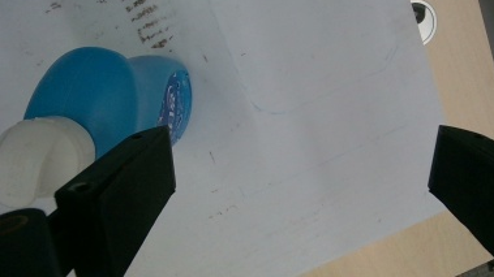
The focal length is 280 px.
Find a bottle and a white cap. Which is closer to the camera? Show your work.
Bottle: at (106, 95), depth: about 13.6 cm
White cap: at (47, 143), depth: about 10.9 cm
Compare the depths: 10.9 < 13.6
Answer: white cap
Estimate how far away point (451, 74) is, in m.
0.340
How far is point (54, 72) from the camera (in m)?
0.136
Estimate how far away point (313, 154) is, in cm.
32.3
